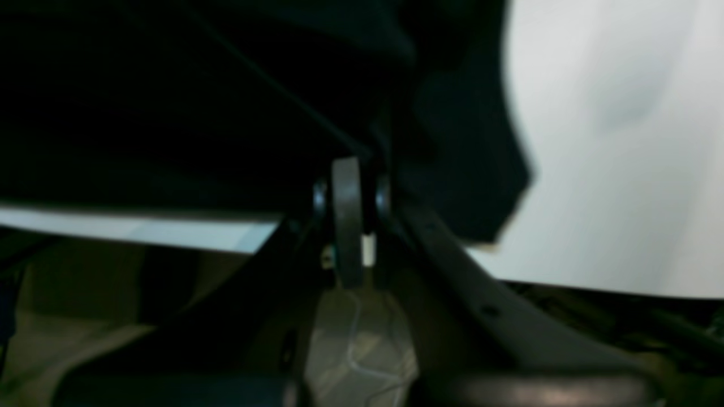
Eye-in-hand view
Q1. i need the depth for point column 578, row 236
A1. 18 cm

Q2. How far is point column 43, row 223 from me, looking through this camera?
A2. 11 cm

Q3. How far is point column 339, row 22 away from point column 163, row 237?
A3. 11 cm

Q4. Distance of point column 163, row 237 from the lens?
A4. 12 cm

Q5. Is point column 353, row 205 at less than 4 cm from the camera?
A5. No

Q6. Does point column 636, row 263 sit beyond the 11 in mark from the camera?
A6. No

